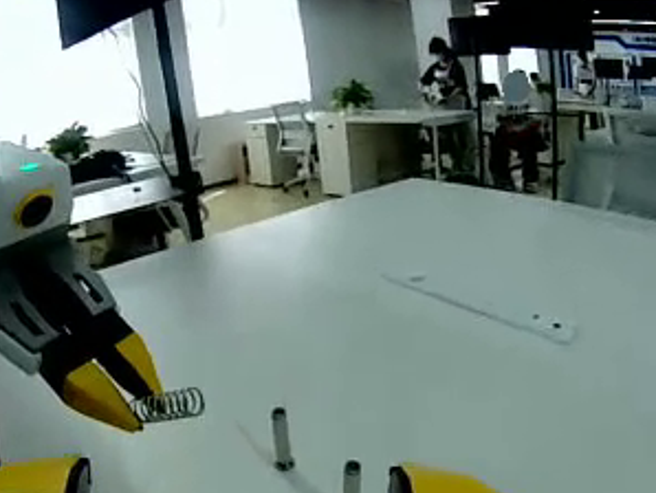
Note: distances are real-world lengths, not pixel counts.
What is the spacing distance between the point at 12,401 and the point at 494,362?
0.546m

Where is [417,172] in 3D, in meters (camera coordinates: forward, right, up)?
(4.903, 0.968, 0.773)

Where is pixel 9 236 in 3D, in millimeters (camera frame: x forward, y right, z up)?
(219, -177, 6)

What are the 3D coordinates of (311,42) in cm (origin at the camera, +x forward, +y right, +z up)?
(573.5, -12.5, 265.9)

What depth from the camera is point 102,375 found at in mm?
226

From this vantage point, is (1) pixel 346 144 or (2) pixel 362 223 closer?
(2) pixel 362 223

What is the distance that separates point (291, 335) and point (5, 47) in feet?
15.339

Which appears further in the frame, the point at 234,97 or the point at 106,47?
the point at 234,97

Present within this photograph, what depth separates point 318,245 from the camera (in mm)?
886

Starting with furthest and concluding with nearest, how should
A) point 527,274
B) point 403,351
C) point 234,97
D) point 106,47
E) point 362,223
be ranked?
point 234,97
point 106,47
point 362,223
point 527,274
point 403,351

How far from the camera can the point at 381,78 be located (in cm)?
646.6

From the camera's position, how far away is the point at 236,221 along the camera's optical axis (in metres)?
4.068

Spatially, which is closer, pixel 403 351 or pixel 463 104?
pixel 403 351

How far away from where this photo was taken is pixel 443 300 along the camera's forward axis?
2.085 ft

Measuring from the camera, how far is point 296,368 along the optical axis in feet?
1.641

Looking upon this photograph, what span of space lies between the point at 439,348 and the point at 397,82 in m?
6.738

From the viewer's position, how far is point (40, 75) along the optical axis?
376.4 cm

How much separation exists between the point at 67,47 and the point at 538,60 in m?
5.863

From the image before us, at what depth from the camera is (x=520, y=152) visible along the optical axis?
181.84 inches

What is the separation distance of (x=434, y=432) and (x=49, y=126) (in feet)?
15.545

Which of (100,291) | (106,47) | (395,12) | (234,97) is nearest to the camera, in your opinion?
(100,291)

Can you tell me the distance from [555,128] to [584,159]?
2393 millimetres

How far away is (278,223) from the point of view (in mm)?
1042
